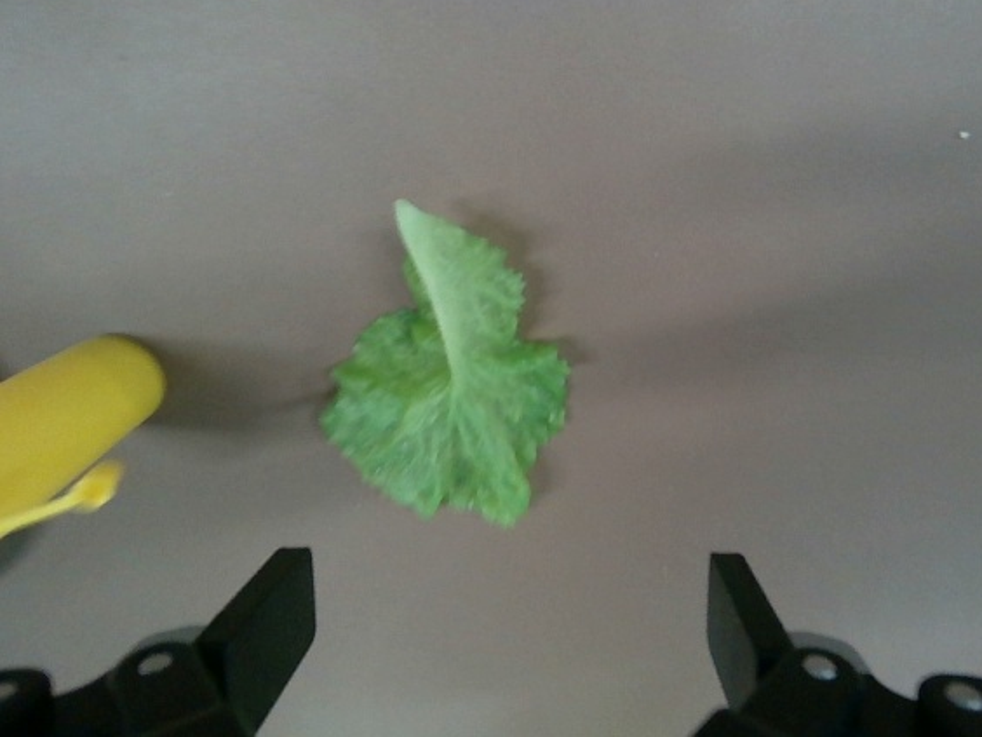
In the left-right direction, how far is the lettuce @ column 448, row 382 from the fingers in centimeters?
Roughly 4.1 centimeters left for the lettuce @ column 448, row 382.

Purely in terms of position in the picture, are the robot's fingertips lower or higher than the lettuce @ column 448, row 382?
In the picture, the robot's fingertips appear lower than the lettuce @ column 448, row 382.

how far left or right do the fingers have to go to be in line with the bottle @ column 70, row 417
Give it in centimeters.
18.5 centimeters left, approximately.

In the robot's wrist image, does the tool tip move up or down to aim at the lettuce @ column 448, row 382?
It has to go up to point at the lettuce @ column 448, row 382.

